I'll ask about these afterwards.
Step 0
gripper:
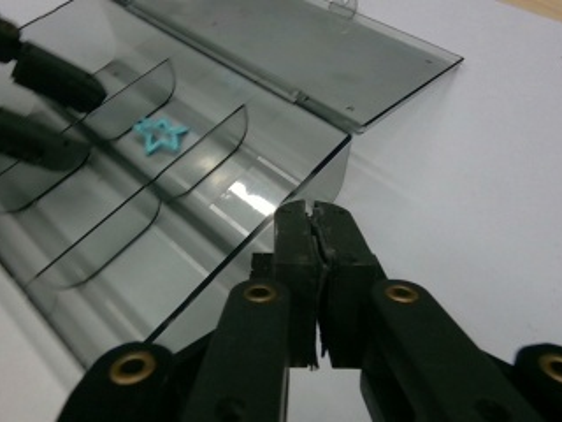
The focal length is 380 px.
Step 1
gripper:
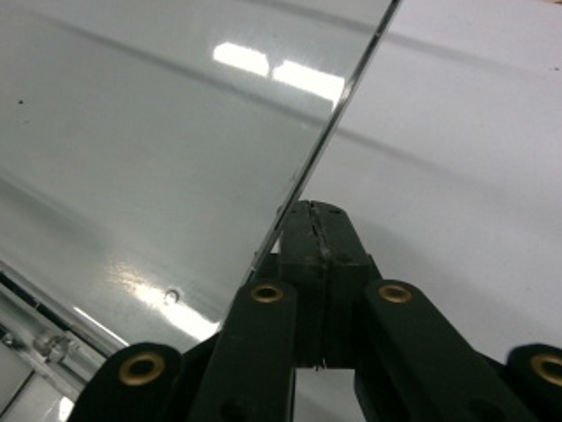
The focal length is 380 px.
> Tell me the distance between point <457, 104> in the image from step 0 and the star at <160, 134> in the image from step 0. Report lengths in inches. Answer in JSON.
{"result_in": 6.7}
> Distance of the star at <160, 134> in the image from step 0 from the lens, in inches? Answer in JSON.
{"result_in": 8.3}
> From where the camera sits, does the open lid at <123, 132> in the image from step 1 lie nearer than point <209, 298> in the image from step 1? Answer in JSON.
{"result": false}
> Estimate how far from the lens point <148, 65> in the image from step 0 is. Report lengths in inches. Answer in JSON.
{"result_in": 9.7}
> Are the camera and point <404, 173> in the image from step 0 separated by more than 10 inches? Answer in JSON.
{"result": false}
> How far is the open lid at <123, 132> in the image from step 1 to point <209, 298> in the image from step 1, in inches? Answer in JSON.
{"result_in": 3.2}
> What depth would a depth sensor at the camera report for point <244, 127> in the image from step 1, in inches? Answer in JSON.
{"result_in": 6.0}
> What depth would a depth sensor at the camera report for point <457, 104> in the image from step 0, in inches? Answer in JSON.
{"result_in": 8.7}
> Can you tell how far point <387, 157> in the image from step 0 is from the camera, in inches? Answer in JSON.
{"result_in": 8.0}
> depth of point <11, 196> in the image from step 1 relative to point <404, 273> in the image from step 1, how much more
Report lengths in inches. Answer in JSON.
{"result_in": 1.3}
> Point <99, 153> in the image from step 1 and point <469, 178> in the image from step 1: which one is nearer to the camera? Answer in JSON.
{"result": "point <469, 178> in the image from step 1"}
